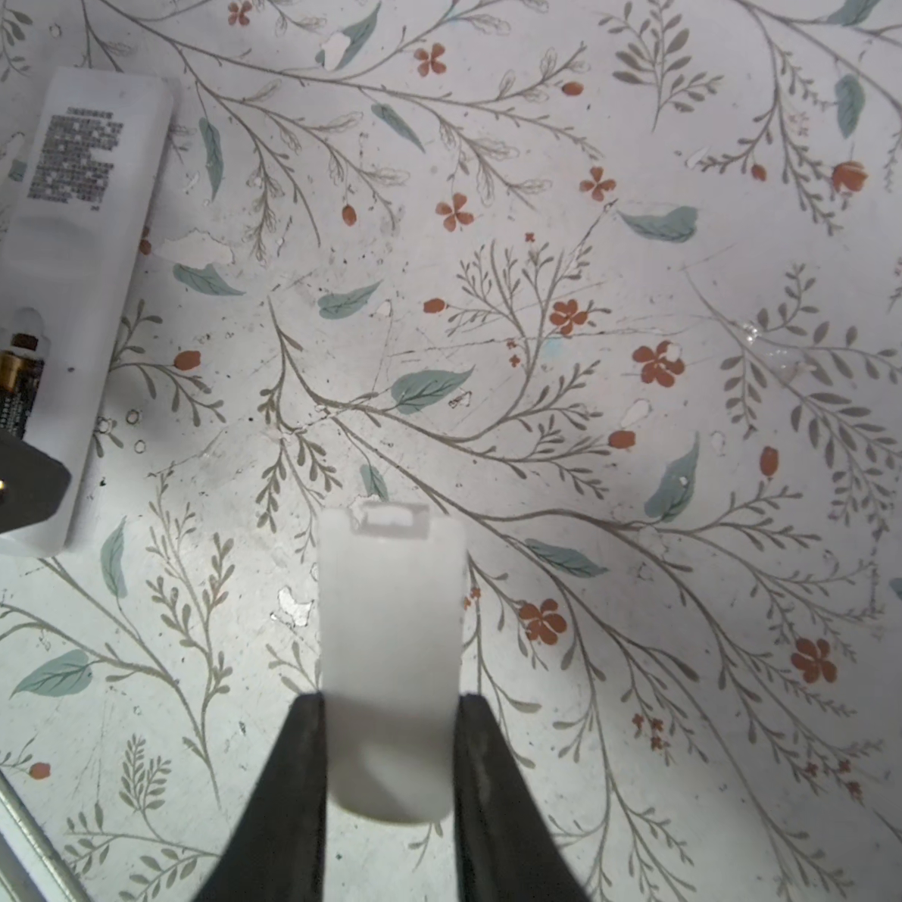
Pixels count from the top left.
Give your best guess for how wide the small white battery cover at pixel column 390, row 550 is. [centimetres] I'd estimate 2.5cm.
How much length does the small white battery cover at pixel column 390, row 550 have (centimetres)? 5.7cm, roughly.
What's the z-distance of the small white battery cover at pixel column 390, row 550 from the camera (centimetres)? I'd estimate 9.0cm.
